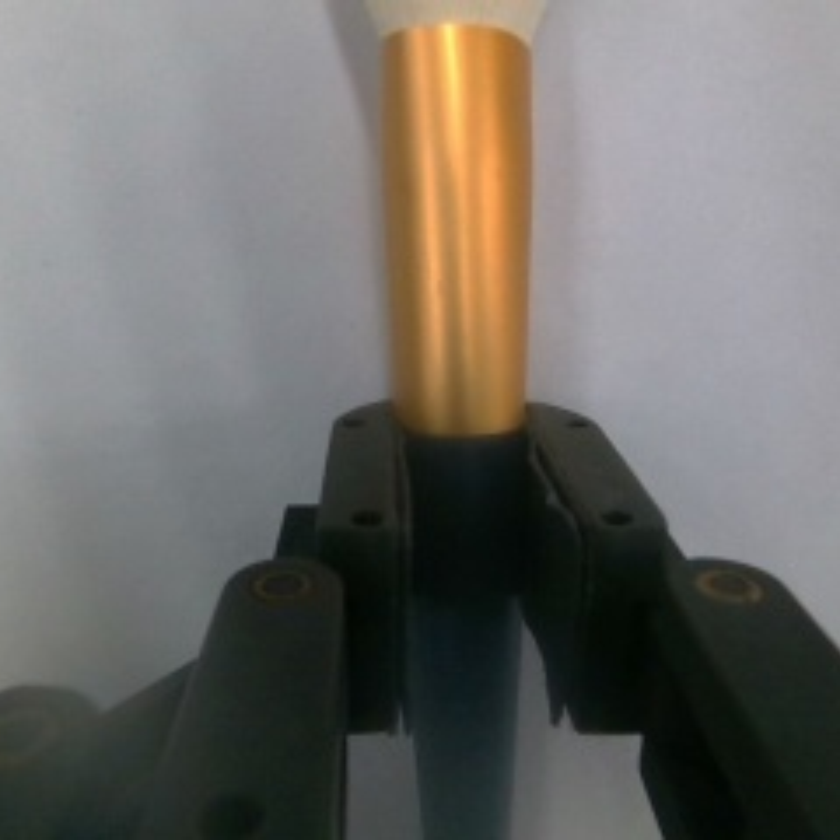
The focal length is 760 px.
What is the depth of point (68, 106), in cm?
10.4
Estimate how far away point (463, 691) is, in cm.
8.5
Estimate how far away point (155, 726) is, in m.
0.06
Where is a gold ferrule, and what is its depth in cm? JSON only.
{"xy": [456, 64], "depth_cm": 7.3}
